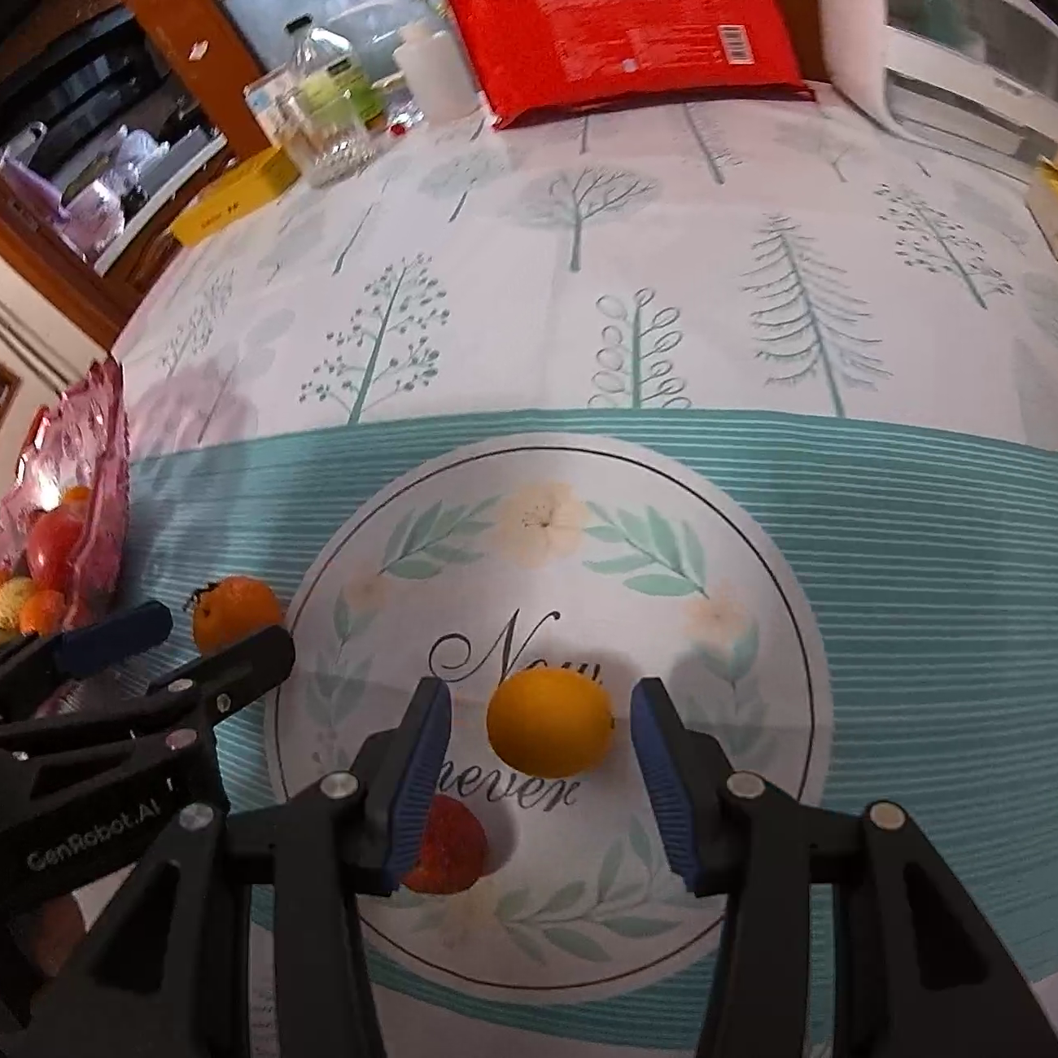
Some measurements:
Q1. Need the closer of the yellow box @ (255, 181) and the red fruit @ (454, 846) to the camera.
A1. I'd say the red fruit.

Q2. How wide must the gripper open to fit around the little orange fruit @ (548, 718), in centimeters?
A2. I'd estimate 3 cm.

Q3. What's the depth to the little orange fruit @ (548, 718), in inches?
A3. 5 in from the camera.

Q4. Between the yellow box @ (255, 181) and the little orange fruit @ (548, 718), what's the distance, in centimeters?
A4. Somewhere around 61 cm.

